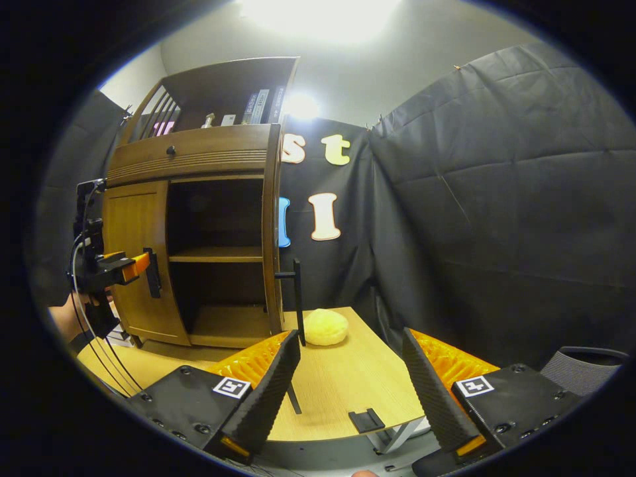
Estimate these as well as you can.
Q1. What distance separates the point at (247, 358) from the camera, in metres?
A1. 0.101 metres

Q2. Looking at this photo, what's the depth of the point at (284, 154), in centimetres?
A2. 131.3 centimetres

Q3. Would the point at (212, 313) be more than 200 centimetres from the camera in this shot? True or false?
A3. false

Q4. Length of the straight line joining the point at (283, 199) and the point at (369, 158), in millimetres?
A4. 672 millimetres

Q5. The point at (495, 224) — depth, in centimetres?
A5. 48.2 centimetres

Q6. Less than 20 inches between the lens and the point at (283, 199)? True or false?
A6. false

